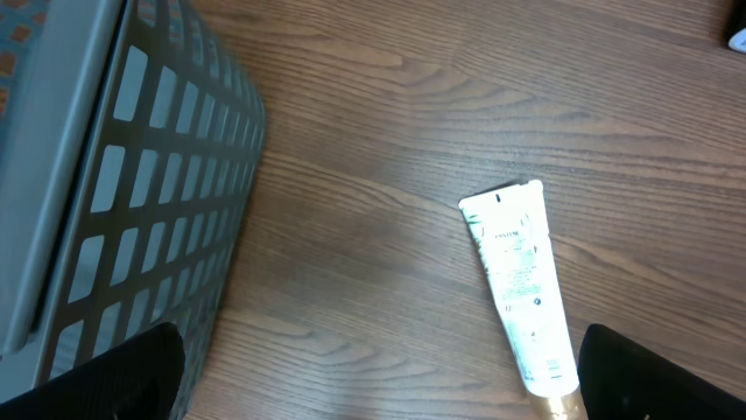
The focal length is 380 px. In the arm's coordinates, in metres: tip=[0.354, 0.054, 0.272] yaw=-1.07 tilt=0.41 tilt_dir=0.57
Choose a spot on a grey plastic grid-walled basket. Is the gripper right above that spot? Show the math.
Grey plastic grid-walled basket: at (164, 165)
Going straight down, the gripper lands at: (381, 233)
Error right in the image ≈ -0.102 m
Error up in the image ≈ 0.050 m
Image right, in the arm's axes = (cos(yaw), sin(yaw)) = (cos(-1.07), sin(-1.07)) = (0.480, -0.877)
Image up, in the arm's axes = (-sin(yaw), cos(yaw)) = (0.877, 0.480)
Move = error right × image right + error up × image up = -0.102 × (0.480, -0.877) + 0.050 × (0.877, 0.480) = (-0.005, 0.113) m
Goal = tip + move = (0.354, 0.054) + (-0.005, 0.113) = (0.349, 0.167) m
Distance to move = √((-0.005)² + 0.113²) = 0.113 m
Lined up (within 0.02 m)? 0.113 ≥ 0.02, so no
